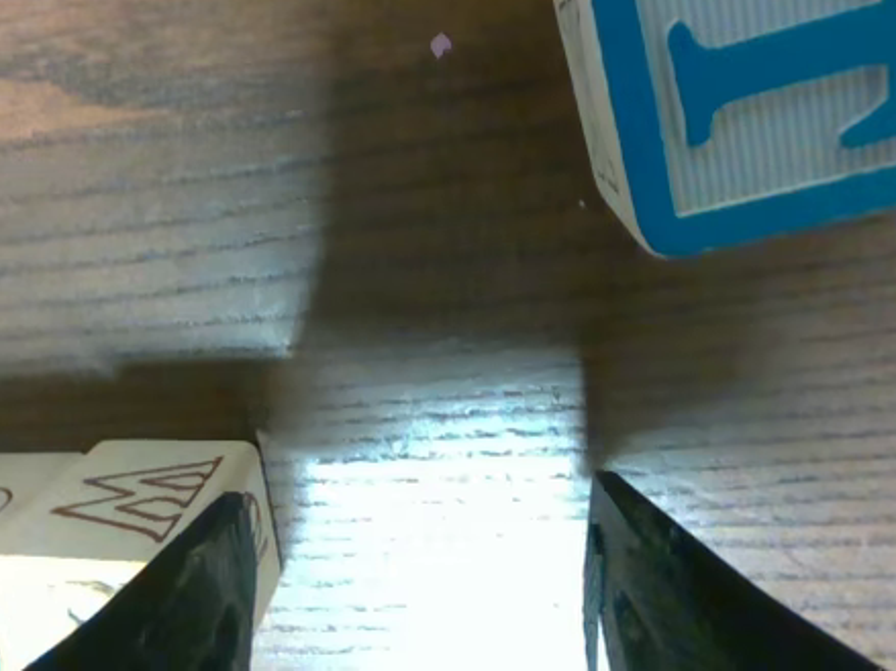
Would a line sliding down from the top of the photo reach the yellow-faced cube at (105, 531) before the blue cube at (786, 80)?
No.
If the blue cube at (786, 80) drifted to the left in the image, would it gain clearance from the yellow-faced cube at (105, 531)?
No.
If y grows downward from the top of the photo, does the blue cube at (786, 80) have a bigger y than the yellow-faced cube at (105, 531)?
No.
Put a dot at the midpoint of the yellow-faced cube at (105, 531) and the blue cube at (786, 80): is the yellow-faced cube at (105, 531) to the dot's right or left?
Left.
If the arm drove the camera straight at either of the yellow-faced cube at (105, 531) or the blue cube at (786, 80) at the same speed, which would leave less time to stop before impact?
The blue cube.
